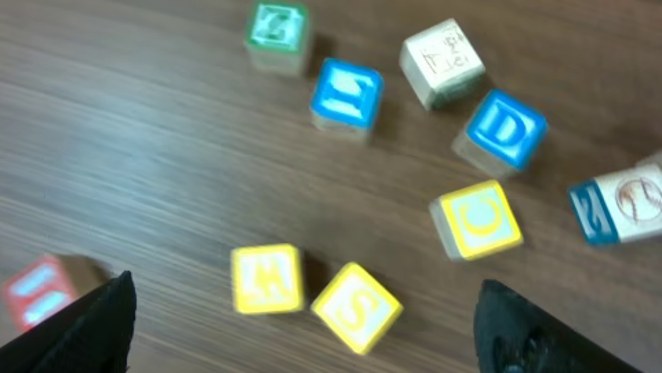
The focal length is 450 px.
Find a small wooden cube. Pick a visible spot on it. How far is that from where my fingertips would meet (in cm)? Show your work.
Where the fingertips would meet: at (303, 301), depth ≈ 9.5 cm
Small wooden cube: at (268, 275), depth ≈ 21.0 cm
Ahead = object depth - fingertip depth = 21.0 - 9.5 = 11.5 cm
Right of the fingertips ≈ -1.7 cm
Down from the fingertips ≈ 3.0 cm
Distance = √(ahead² + right² + down²) = √(11.5² + (-1.7)² + 3.0²) = 12.0 cm
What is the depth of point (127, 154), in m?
0.264
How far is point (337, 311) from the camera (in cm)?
20.3
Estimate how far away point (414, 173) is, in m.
0.245
